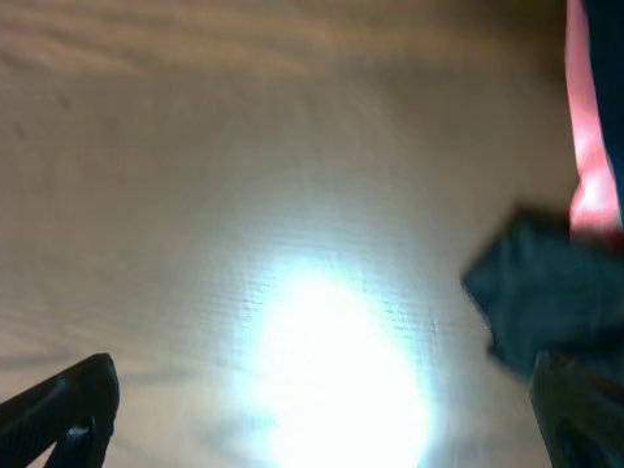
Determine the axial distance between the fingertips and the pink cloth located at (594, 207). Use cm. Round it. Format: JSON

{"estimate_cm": 10}

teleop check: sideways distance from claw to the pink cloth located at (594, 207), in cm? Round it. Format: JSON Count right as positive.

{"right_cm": 12}

